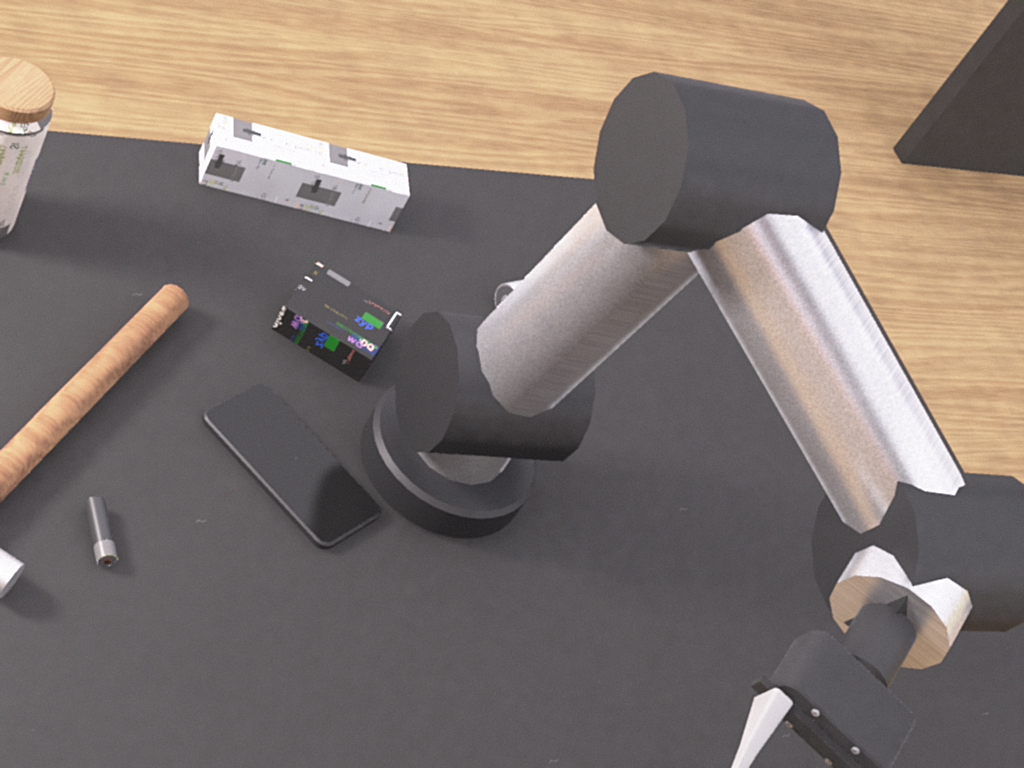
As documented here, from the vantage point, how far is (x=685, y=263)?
3.923 ft

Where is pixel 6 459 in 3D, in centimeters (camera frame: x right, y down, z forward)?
(-34.7, 5.2, 127.2)

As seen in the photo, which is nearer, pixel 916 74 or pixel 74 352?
pixel 74 352

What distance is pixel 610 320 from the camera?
1.253m

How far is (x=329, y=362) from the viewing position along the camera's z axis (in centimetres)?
150.0

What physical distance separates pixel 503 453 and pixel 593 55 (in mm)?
1898

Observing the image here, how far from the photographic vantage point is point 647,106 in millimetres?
1144

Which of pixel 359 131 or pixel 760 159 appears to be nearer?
pixel 760 159

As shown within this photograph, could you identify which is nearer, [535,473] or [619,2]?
[535,473]

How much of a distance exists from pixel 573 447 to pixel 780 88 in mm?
2109

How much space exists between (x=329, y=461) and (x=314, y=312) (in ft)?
0.445

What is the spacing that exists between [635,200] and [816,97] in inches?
92.85

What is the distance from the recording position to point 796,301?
1153 mm

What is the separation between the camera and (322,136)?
2.726m

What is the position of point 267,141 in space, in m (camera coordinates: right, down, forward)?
(-0.208, -0.206, 1.574)

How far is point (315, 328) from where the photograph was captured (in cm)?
148.3

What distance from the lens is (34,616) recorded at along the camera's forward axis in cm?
123.2
